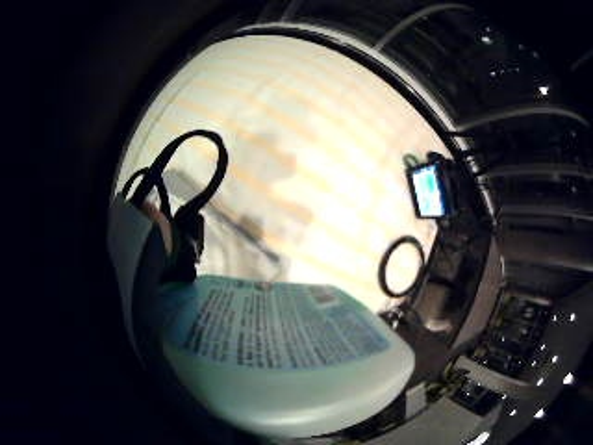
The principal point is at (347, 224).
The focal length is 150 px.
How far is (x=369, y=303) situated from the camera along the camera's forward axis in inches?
12.30

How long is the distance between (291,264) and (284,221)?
72 mm

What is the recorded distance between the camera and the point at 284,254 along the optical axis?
9.14 inches

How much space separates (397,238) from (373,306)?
0.558ft

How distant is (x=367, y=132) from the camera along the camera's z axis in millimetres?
282

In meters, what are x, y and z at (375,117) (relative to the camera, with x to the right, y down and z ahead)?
(0.063, -0.244, 0.289)

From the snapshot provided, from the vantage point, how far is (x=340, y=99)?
0.828 ft

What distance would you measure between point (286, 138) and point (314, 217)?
0.483 ft

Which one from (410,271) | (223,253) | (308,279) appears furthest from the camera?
(410,271)

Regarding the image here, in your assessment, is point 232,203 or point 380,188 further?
point 380,188

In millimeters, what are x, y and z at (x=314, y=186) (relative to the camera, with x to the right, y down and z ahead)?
(-56, -64, 246)

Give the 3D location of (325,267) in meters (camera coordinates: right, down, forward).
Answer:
(-0.040, 0.078, 0.264)

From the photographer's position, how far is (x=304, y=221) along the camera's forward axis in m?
0.244

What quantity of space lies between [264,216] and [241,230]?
0.044 m

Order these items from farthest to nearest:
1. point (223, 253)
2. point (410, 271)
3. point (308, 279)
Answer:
point (410, 271), point (308, 279), point (223, 253)

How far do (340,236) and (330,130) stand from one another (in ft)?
0.655

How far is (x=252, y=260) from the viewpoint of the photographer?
201mm

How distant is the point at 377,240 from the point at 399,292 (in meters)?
0.163

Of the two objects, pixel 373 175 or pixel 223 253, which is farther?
pixel 373 175

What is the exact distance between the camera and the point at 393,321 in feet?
1.105

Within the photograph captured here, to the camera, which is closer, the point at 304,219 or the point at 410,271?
the point at 304,219

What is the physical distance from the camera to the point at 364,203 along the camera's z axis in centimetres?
28.8

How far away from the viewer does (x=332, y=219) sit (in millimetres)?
263
